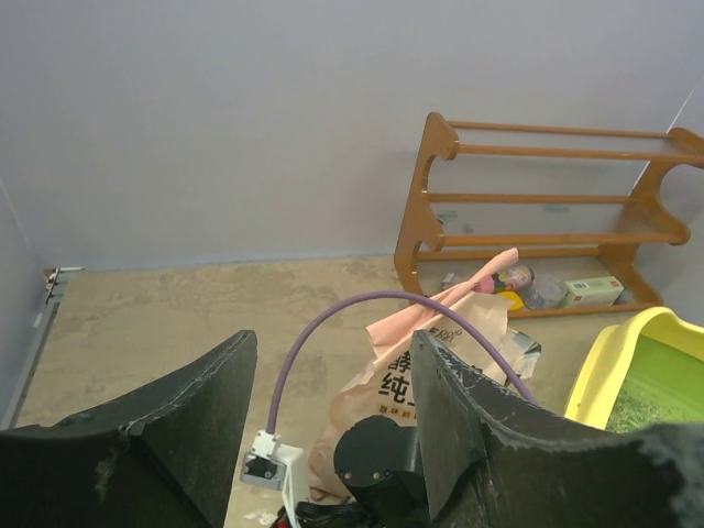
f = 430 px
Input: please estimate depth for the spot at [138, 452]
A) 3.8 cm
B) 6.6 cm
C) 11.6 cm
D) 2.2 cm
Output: B)
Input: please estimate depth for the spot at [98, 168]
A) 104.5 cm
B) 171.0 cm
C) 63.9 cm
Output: C)
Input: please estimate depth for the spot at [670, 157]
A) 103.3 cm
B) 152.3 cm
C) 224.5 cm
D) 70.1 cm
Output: D)
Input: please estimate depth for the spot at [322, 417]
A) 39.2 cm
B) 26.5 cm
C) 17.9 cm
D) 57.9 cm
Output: D)
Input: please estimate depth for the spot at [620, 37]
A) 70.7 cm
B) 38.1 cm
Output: A)
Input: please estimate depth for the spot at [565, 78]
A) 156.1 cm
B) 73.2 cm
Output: B)
